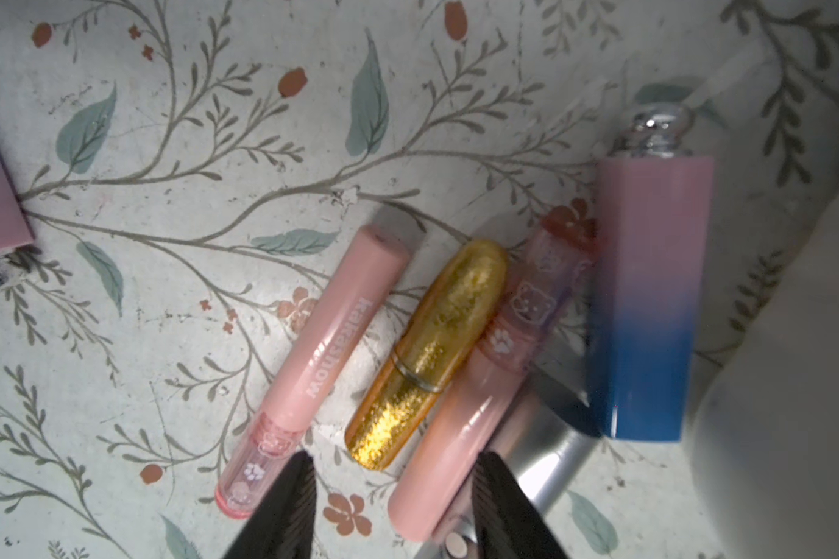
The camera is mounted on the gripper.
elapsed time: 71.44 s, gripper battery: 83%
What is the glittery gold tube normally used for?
Coloring the lips
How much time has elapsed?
The elapsed time is 71.44 seconds.
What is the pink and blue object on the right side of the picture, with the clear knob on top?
A cosmetic tube, like lip gloss
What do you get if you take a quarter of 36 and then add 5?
14
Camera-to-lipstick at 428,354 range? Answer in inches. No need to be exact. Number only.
5
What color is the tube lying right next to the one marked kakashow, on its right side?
Gold
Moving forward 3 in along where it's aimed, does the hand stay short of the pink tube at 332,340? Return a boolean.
false
